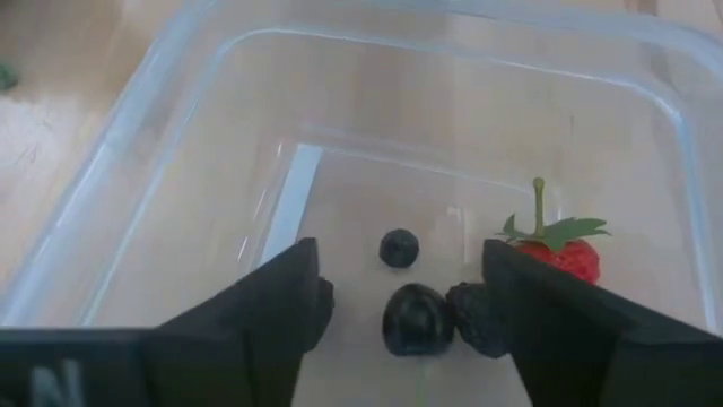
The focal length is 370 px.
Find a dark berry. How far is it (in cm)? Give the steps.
Position in the image: (400, 242)
Edge pixels: (380, 248), (418, 248)
Apparent size = 418 - 380 = 38 px
Real size ~ 1.5 cm
Distance from the camera = focal length * real size / apparent size = 370 * 1.5 / 38 = 14.6 cm
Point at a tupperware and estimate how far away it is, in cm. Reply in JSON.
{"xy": [337, 122], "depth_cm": 17.4}
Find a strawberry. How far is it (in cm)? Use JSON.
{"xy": [554, 244], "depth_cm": 12.2}
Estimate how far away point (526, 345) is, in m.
0.078
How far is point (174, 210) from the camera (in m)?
0.159
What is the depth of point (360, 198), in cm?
16.0
